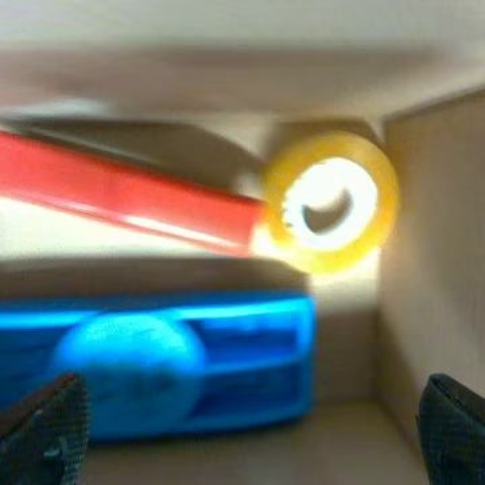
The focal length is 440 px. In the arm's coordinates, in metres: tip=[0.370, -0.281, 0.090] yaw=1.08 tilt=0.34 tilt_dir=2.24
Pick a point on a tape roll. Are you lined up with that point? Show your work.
Tape roll: at (333, 162)
Where the gripper would land: (220, 299)
Error right in the picture ≈ 0.042 m
Error up in the picture ≈ 0.054 m
Picture right, in the arm's axes = (cos(yaw), sin(yaw)) = (cos(1.08), sin(1.08)) = (0.471, 0.882)
Picture up, in the arm's axes = (-sin(yaw), cos(yaw)) = (-0.882, 0.471)
Move = error right · picture right + error up · picture up = 0.042 · (0.471, 0.882) + 0.054 · (-0.882, 0.471) = (-0.028, 0.062) m
Target = tip + move = (0.370, -0.281) + (-0.028, 0.062) = (0.342, -0.219) m
Length of the move = √((-0.028)² + 0.062²) = 0.068 m
Lined up (within 0.02 m)? 0.068 ≥ 0.02, so no
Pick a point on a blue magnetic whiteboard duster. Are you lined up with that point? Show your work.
Blue magnetic whiteboard duster: at (191, 361)
Where the gripper would land: (220, 299)
Error right in the picture ≈ -0.012 m
Error up in the picture ≈ -0.022 m
Picture right, in the arm's axes = (cos(yaw), sin(yaw)) = (cos(1.08), sin(1.08)) = (0.471, 0.882)
Picture up, in the arm's axes = (-sin(yaw), cos(yaw)) = (-0.882, 0.471)
Move = error right · picture right + error up · picture up = -0.012 · (0.471, 0.882) + (-0.022) · (-0.882, 0.471) = (0.014, -0.021) m
Target = tip + move = (0.370, -0.281) + (0.014, -0.021) = (0.384, -0.302) m
Length of the move = √(0.014² + (-0.021)²) = 0.025 m
Lined up (within 0.02 m)? 0.025 ≥ 0.02, so no
